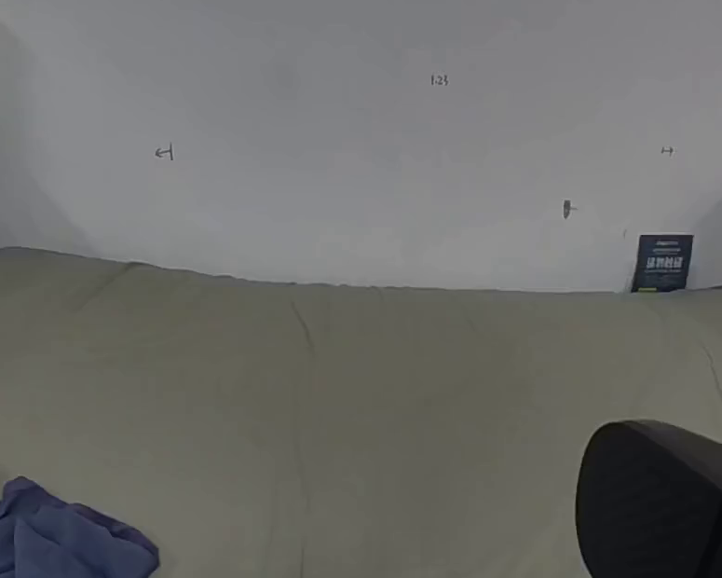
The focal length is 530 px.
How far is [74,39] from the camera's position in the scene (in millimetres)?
1072

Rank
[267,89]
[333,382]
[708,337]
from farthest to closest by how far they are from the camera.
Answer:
[267,89], [708,337], [333,382]

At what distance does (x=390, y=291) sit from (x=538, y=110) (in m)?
0.54

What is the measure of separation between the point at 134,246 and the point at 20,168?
0.40 metres

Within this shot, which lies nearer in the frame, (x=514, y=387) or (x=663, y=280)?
(x=514, y=387)

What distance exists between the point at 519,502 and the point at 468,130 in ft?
2.79

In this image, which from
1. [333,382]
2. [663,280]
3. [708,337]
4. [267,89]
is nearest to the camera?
[333,382]

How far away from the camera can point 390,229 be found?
1.25 m

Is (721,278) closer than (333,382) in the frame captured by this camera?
No

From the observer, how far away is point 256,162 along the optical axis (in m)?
1.19

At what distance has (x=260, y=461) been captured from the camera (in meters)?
0.62

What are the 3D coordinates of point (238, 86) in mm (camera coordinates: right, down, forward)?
(-277, -461, 1125)

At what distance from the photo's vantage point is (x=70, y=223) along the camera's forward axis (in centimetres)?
124.5

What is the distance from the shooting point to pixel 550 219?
1.25m

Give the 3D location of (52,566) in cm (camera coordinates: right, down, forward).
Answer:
(-26.1, 26.9, 39.2)

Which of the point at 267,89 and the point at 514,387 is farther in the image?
the point at 267,89

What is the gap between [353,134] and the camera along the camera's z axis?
1.17 metres

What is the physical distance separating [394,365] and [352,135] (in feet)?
1.87

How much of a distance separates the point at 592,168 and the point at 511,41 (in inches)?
14.41

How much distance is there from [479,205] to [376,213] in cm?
24.5

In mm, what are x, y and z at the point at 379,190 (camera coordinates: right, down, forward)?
(45, -226, 1215)

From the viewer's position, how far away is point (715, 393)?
0.76 meters

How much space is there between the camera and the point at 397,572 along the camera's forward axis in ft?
1.58
